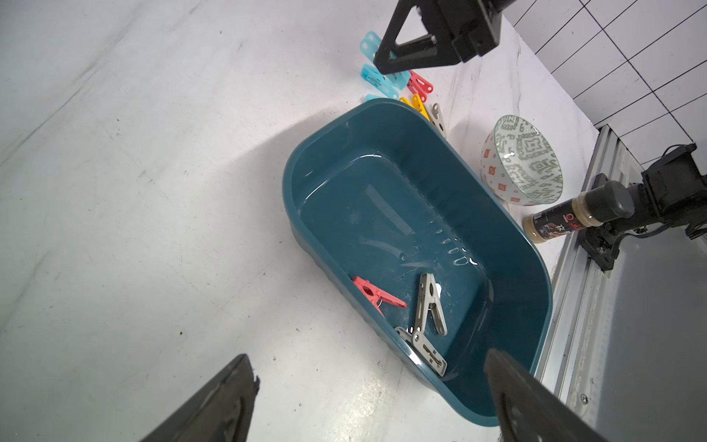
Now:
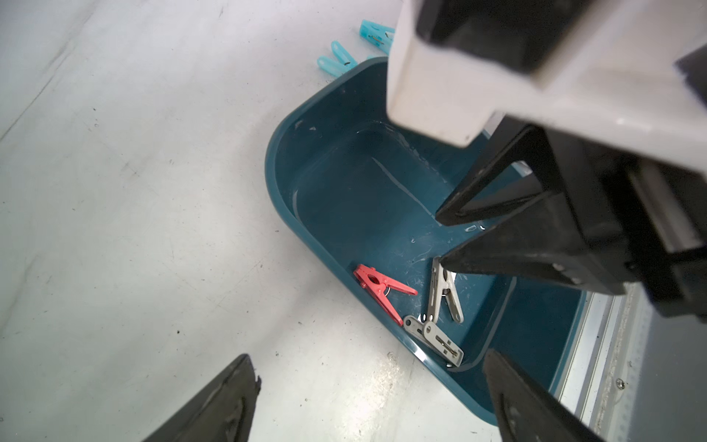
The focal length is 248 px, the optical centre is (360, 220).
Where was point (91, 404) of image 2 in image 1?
[88, 402]
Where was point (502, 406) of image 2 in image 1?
on the gripper
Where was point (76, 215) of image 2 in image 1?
[91, 215]
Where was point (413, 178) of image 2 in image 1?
[403, 202]
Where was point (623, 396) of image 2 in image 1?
[587, 411]
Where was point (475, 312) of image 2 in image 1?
[457, 326]
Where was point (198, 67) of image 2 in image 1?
[216, 90]
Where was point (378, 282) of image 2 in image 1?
[372, 293]
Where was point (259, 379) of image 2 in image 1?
[257, 379]
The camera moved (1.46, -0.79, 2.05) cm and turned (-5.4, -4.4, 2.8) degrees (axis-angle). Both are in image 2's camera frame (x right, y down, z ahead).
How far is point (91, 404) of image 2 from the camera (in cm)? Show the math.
In image 1: (88, 402)
Lens distortion: small, but non-square pixels can throw off triangulation
Estimated depth ≈ 14.0 cm
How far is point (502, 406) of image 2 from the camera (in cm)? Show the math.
In image 1: it moves with the camera, so can't triangulate
Estimated depth ≈ 7.7 cm
